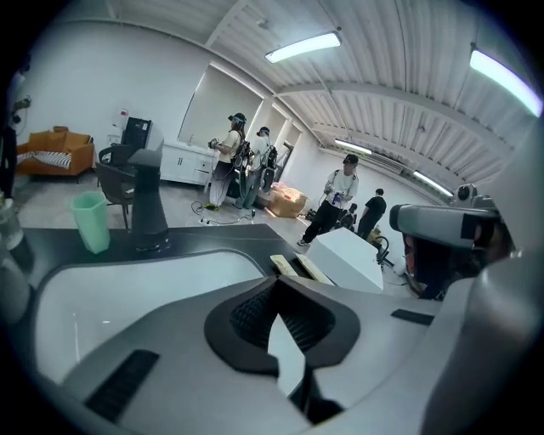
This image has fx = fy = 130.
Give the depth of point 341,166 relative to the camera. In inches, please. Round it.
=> 171 in
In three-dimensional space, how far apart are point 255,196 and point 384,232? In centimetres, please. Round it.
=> 406 cm
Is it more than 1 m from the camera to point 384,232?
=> Yes
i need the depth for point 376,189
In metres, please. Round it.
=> 3.56 m
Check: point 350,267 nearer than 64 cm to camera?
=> No
